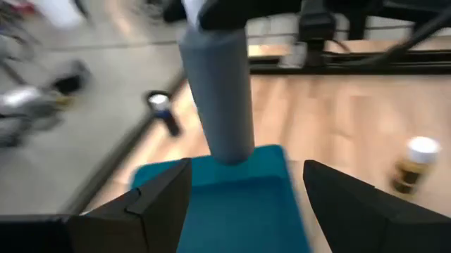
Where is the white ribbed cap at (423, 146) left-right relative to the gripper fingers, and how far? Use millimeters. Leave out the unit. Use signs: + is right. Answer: 220
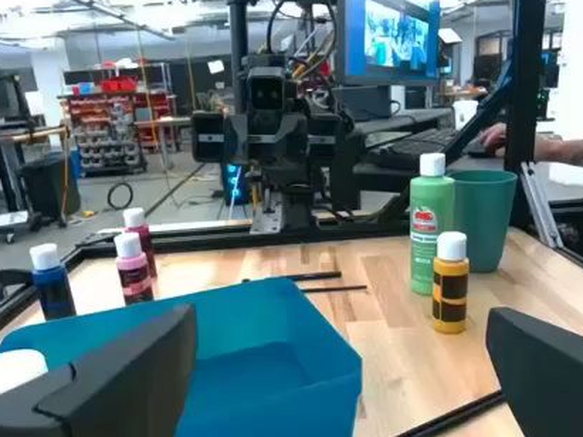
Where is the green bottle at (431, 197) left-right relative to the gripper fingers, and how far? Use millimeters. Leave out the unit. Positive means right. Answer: 130
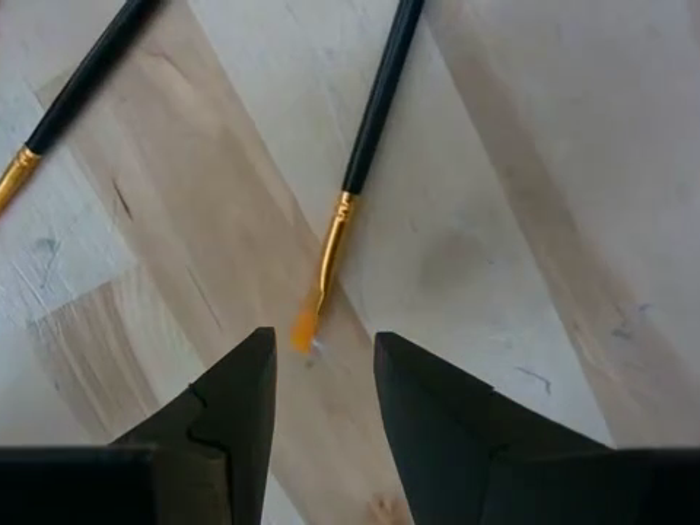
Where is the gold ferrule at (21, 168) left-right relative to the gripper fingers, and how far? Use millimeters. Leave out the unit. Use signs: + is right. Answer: -75
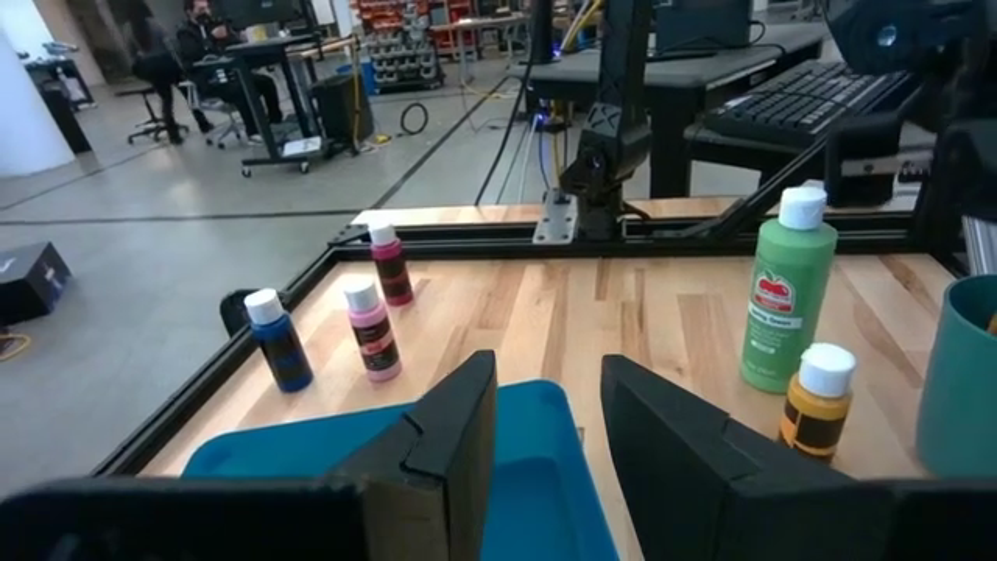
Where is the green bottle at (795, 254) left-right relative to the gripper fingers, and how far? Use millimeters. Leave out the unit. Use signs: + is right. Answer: 188
